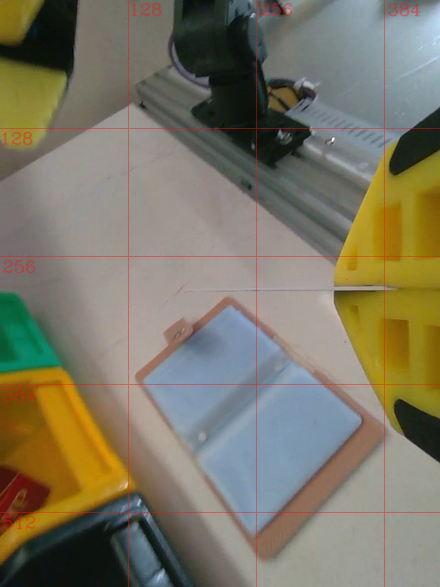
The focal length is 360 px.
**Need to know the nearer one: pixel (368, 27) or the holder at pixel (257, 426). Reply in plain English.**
The nearer to the camera, of pixel (368, 27) and the holder at pixel (257, 426), is the holder at pixel (257, 426).

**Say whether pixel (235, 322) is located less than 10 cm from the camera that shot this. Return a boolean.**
False

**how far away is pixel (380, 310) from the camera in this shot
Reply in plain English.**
The estimated depth of pixel (380, 310) from the camera is 6.9 cm.

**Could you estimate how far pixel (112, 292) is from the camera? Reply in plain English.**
The range from the camera to pixel (112, 292) is 36.5 cm.

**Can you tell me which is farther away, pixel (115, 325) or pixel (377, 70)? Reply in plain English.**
Of pixel (115, 325) and pixel (377, 70), the one sitting further away is pixel (377, 70).

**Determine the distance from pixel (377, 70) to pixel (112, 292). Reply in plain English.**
From pixel (377, 70) to pixel (112, 292) it is 44.2 cm.

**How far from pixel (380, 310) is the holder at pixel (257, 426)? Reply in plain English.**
A string stretched from the holder at pixel (257, 426) to pixel (380, 310) would measure 19.3 cm.

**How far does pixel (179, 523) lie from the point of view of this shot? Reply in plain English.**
Seen from the camera, pixel (179, 523) lies at a depth of 22.7 cm.

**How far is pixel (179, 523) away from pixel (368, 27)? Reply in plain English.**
The real-world distance between pixel (179, 523) and pixel (368, 27) is approximately 68.0 cm.

